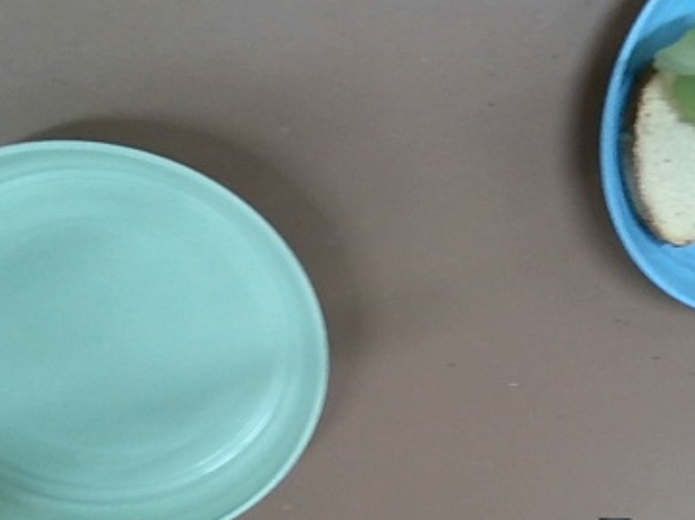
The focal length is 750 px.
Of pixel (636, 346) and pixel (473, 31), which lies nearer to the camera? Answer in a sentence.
Of pixel (636, 346) and pixel (473, 31), the shallower in depth is pixel (473, 31).

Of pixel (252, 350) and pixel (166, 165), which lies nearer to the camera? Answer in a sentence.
Of pixel (252, 350) and pixel (166, 165), the shallower in depth is pixel (166, 165).

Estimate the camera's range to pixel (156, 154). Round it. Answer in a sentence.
The distance from the camera to pixel (156, 154) is 13 inches.

